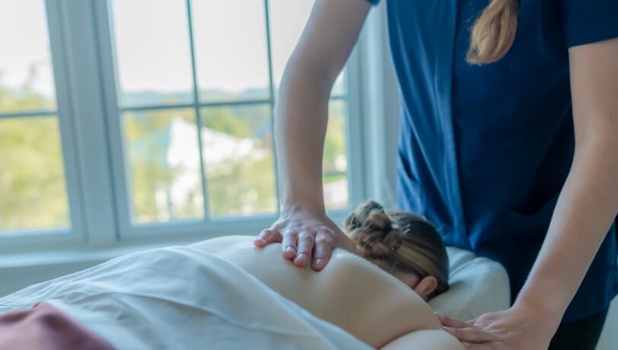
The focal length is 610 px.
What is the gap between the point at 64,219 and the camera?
2207mm

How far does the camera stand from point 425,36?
3.64 feet

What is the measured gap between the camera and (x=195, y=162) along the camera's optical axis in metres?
2.13

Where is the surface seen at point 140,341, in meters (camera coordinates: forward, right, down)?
(0.69, -0.19, 0.19)

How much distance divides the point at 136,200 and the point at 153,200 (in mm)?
60

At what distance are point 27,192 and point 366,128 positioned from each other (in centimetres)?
124

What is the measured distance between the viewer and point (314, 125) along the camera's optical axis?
3.79 feet

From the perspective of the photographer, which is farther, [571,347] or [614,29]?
[571,347]

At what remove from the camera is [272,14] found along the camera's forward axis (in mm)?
1990

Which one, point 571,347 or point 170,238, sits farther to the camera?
point 170,238

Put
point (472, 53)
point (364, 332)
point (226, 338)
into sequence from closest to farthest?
point (226, 338), point (364, 332), point (472, 53)

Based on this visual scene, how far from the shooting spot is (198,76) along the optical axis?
6.63 feet

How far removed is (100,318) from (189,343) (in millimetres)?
121

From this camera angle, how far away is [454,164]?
111 cm

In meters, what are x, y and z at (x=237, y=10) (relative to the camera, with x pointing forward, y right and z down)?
(2.00, -0.24, -0.54)

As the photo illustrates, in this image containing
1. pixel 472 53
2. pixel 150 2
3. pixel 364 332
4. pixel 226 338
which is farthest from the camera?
pixel 150 2

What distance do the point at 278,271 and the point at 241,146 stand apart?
1.29 metres

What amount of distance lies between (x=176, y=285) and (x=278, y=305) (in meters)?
0.14

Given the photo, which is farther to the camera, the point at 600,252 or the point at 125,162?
the point at 125,162

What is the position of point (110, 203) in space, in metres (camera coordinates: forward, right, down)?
(2.01, -0.66, 0.10)

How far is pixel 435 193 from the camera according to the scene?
3.97ft

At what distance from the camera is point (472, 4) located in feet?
3.40

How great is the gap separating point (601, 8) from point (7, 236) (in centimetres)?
191
